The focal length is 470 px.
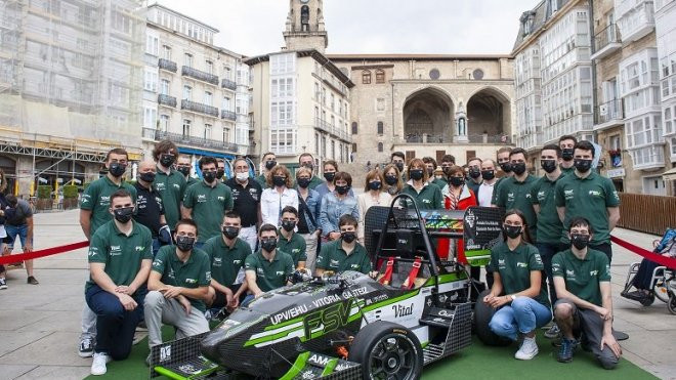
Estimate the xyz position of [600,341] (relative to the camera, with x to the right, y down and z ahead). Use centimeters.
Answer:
(265, 153, 477)

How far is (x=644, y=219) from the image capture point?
1911 centimetres

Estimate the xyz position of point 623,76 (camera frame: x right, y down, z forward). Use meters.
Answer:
(15.26, -6.08, 25.27)

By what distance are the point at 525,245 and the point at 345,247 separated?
2.07 meters

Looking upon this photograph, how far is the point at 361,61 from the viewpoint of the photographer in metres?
61.3

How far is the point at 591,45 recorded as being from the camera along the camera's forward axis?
29109mm

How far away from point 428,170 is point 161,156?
13.2 ft

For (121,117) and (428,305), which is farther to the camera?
(121,117)

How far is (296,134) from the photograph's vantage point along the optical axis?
48125 mm

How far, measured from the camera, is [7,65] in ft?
83.7

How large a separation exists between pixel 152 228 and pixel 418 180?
372cm

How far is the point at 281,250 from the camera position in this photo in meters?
6.17

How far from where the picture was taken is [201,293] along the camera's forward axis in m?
5.16

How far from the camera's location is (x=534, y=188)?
6.13 m

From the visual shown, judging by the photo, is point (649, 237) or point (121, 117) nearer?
point (649, 237)

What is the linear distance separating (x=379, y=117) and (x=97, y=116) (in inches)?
1420

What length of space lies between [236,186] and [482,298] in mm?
3835

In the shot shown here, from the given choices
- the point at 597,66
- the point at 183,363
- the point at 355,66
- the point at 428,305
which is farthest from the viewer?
the point at 355,66

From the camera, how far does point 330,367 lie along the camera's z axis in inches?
141

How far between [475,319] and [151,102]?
121 ft

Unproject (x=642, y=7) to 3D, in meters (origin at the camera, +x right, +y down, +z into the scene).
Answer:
(14.76, -8.83, 22.88)

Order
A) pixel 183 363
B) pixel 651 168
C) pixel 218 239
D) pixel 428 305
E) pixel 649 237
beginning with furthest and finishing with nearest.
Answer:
pixel 651 168, pixel 649 237, pixel 218 239, pixel 428 305, pixel 183 363

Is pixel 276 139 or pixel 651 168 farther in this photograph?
pixel 276 139
